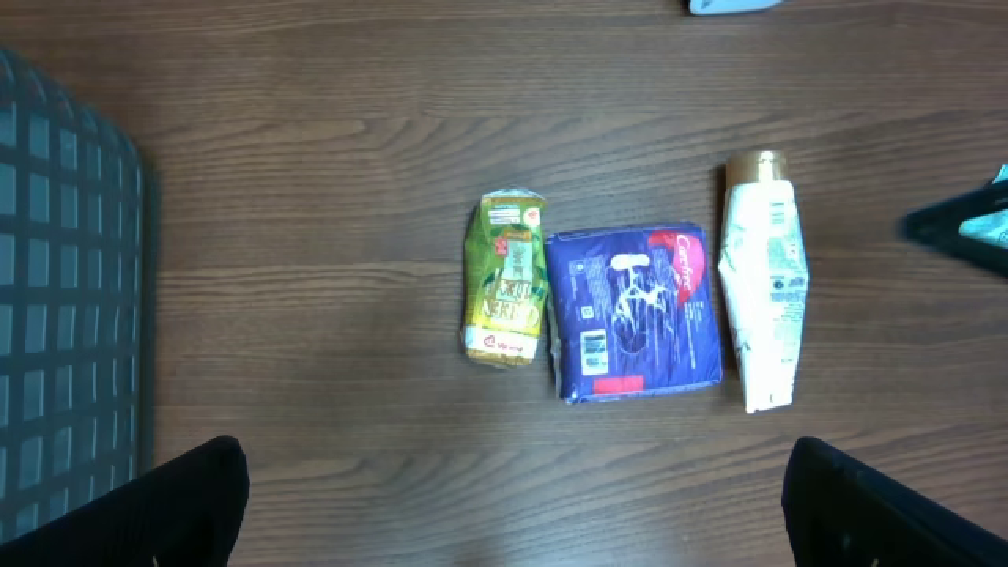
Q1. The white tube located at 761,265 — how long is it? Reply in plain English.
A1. The physical length of the white tube located at 761,265 comes to roughly 20.4 cm.

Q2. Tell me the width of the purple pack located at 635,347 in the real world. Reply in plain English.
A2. The physical width of the purple pack located at 635,347 comes out to 12.1 cm.

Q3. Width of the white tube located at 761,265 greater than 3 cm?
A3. yes

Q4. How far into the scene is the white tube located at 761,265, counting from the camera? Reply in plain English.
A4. Measured from the camera, the white tube located at 761,265 is 41.2 cm away.

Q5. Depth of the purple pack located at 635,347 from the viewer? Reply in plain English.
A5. Looking through the camera, the purple pack located at 635,347 is about 37.7 cm away.

